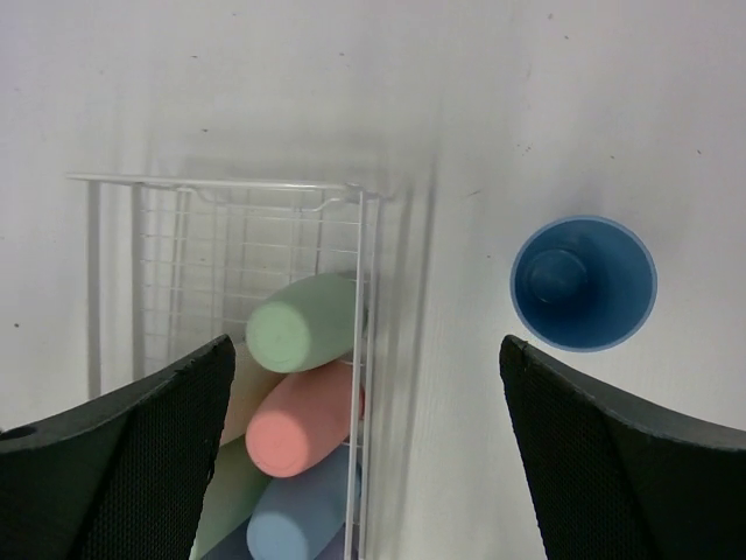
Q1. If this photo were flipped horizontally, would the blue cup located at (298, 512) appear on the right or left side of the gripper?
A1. Right.

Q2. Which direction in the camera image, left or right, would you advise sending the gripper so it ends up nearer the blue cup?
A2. Left.

